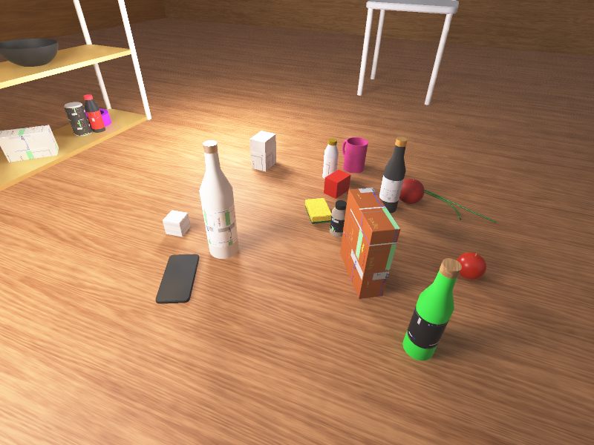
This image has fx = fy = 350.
For this photo, is point 409,199 or the bottle at 338,218 closer to the camera? Answer in a sentence. -> Weighing point 409,199 against the bottle at 338,218 for camera distance, the nearer is the bottle at 338,218.
Quick one: depth of the box at 263,150? Answer in a sentence. -> The photo places the box at 263,150 at a depth of 120.9 cm.
How much distance lies between the box at 263,150 and the phone at 177,279, point to point? Answer in a sentence. -> A straight line from the box at 263,150 to the phone at 177,279 would be 57.4 cm long.
is the phone at 177,279 further away than 52 cm from cam -> yes
What's the distance to point 256,150 from the camera position? Answer in a sentence. -> The distance between the lens and point 256,150 is 122.1 cm.
Depth of point 444,238 from the viewer? Answer in a sentence. -> The photo places point 444,238 at a depth of 97.6 cm.
Say the depth of point 191,185. Answer in a sentence. -> The z-distance from the camera to point 191,185 is 117.0 cm.
Is point 17,231 farther from the camera than point 339,108? -> no
